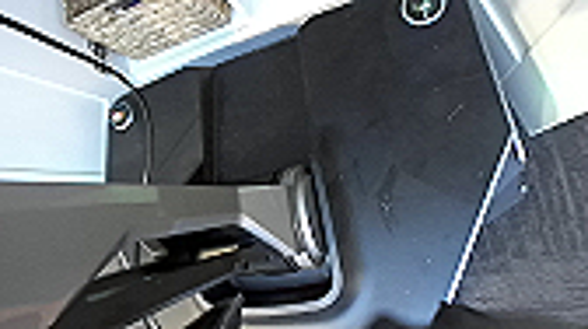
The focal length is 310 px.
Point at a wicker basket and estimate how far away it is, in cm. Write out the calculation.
Position in the image: (138, 26)
Edge pixels: (75, 29), (211, 29)
Size in pixels = 211 − 75 = 136 px
Real size ≈ 29.1 cm
Depth = focal length × real size ÷ size in pixels = 310 × 29.1 ÷ 136 = 66.3 cm
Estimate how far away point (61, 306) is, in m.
0.122
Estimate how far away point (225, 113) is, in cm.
54.1
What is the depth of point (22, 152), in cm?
58.0
